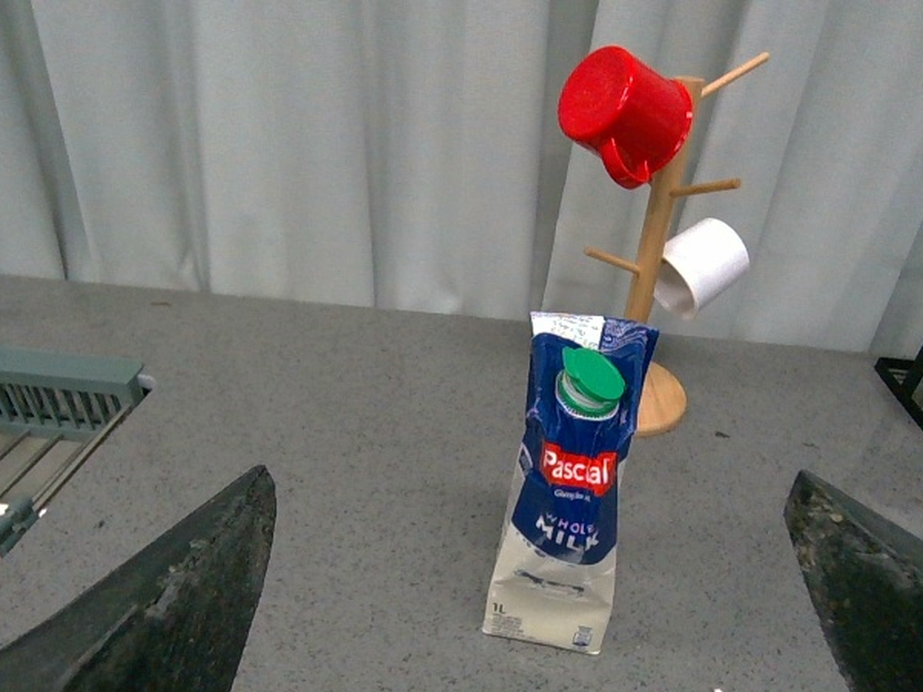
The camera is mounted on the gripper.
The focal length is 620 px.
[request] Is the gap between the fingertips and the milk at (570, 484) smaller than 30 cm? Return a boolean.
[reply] true
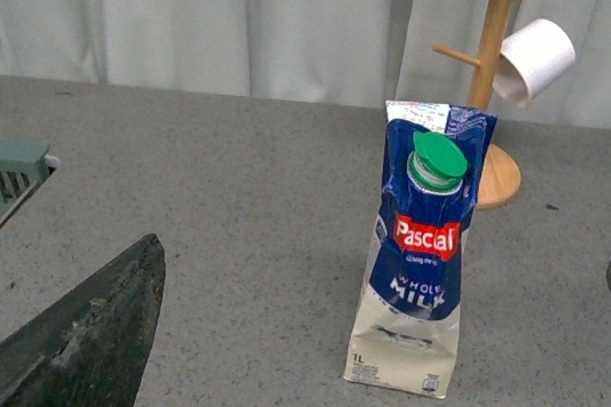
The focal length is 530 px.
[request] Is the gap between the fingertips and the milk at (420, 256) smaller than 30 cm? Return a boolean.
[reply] true
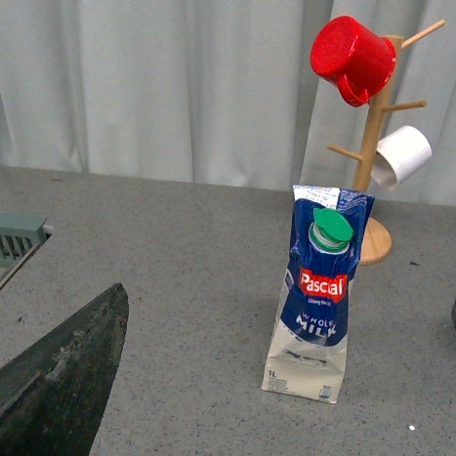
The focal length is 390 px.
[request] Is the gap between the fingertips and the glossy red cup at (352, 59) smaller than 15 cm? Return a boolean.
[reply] false
